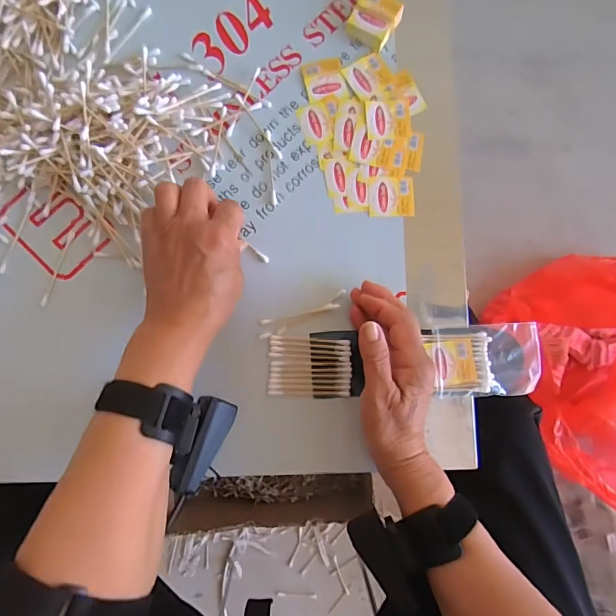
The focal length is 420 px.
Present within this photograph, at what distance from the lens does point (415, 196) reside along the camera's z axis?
400mm

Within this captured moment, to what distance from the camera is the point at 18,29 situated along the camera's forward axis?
387mm

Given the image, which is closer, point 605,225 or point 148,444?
point 148,444

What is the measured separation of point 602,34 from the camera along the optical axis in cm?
107.9

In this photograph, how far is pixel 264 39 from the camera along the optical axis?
16.25 inches

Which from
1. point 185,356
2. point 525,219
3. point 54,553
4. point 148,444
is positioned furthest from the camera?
point 525,219

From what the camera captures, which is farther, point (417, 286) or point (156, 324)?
point (417, 286)

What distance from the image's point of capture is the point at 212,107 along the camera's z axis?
0.40 m

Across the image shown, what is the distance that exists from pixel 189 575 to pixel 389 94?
0.83m

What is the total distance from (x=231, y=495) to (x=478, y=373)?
0.56 meters

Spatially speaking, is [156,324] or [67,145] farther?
[67,145]

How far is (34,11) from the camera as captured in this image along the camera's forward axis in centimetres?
38.9

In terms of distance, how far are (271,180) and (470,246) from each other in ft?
2.20

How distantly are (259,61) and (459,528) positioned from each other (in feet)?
1.44

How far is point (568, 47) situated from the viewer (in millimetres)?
1089

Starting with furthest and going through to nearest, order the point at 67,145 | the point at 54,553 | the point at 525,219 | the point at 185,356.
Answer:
the point at 525,219 → the point at 67,145 → the point at 185,356 → the point at 54,553

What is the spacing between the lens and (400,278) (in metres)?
0.39

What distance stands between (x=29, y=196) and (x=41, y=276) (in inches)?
2.89

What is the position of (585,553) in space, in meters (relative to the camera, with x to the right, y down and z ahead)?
(0.449, 0.397, 0.679)

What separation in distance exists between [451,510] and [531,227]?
756 mm

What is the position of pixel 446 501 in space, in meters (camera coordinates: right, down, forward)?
(0.099, 0.139, 0.300)

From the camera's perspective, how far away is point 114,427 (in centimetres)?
25.8

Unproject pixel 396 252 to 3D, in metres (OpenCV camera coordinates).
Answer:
(0.084, -0.052, 0.397)
